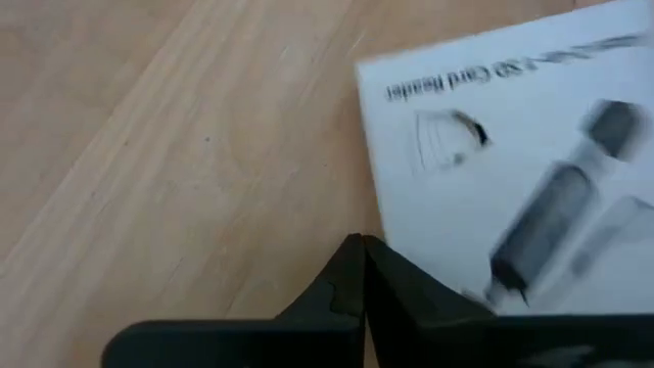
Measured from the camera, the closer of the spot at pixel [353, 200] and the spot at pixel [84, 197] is the spot at pixel [84, 197].
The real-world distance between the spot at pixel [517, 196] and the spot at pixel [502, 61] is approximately 49 mm.
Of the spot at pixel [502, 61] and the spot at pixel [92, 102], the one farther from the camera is the spot at pixel [502, 61].
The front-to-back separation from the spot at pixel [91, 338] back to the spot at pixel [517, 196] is 29 mm.
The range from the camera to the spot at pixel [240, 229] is 93 mm.
